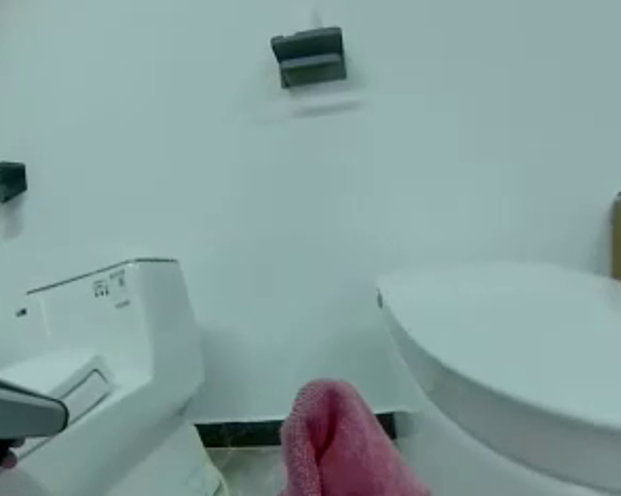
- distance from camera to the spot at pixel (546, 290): 39.4 cm.
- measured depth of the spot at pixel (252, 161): 87.4 cm.
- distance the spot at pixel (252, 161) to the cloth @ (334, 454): 85.3 cm.
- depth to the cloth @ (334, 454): 9.0 cm.
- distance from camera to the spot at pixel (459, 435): 18.6 cm.
